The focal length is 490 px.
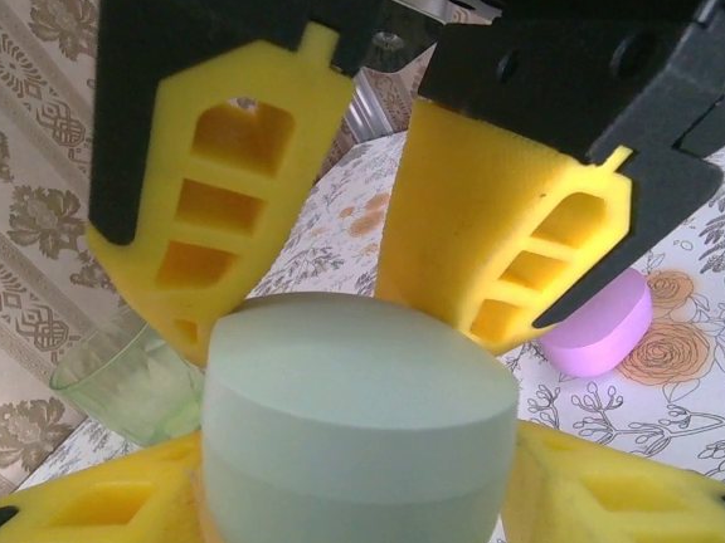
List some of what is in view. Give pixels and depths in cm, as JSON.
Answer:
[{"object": "mint-green pebble-shaped charging case", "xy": [358, 407], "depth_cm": 5.4}]

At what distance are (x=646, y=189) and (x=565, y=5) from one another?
29 millimetres

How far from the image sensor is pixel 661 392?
8.16 inches

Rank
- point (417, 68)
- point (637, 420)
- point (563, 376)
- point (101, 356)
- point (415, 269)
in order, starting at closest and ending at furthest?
point (415, 269) → point (637, 420) → point (563, 376) → point (101, 356) → point (417, 68)

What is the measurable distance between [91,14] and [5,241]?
9.59 inches

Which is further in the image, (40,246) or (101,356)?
(40,246)

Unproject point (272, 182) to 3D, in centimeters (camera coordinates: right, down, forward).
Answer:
(-1.1, -1.1, 6.0)

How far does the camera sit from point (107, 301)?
0.490m

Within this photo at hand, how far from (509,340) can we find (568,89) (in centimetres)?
4.6

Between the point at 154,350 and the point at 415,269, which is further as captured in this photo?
the point at 154,350

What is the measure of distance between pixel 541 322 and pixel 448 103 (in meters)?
0.047

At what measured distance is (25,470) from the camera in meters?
0.434

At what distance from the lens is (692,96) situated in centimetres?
5.9

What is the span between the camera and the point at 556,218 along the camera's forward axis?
8.0cm

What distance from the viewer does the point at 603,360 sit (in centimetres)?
21.9

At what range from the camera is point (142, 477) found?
0.223 feet

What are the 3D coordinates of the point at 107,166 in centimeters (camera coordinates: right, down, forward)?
(-2.9, -1.2, 5.6)

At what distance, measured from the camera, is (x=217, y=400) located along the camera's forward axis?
0.061 meters
